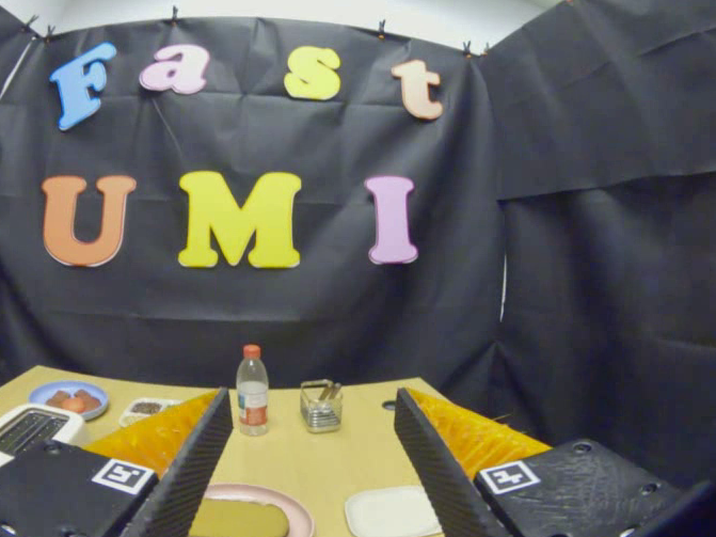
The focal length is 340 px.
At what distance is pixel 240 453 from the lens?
0.54 metres

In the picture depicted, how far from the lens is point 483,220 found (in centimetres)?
112.8

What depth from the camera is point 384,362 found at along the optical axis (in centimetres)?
111.6

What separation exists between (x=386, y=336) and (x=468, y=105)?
3.357 ft

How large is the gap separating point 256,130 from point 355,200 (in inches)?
15.80

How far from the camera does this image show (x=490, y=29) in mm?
1191

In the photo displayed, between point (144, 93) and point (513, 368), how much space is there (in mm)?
1638

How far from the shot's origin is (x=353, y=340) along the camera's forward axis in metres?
1.07

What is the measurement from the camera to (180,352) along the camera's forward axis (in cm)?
87.0

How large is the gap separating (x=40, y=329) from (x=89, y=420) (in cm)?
46.6

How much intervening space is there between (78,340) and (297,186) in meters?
0.87

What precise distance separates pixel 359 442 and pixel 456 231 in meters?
0.81

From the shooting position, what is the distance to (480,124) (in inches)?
44.69

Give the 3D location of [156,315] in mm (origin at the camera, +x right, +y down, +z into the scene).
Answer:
(-565, 164, 849)

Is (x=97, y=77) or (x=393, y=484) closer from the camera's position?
(x=393, y=484)

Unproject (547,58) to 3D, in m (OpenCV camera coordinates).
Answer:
(0.681, -0.792, 0.815)

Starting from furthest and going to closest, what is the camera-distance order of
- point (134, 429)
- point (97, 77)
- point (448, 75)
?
point (448, 75), point (97, 77), point (134, 429)

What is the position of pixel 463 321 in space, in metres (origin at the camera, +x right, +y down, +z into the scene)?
(0.367, 0.215, 1.143)

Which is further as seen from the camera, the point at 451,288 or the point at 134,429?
the point at 451,288

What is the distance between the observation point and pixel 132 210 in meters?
0.83

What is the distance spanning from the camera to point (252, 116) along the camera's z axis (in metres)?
0.94

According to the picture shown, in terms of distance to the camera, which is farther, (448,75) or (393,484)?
(448,75)

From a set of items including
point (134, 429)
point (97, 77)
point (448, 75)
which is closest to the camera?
point (134, 429)
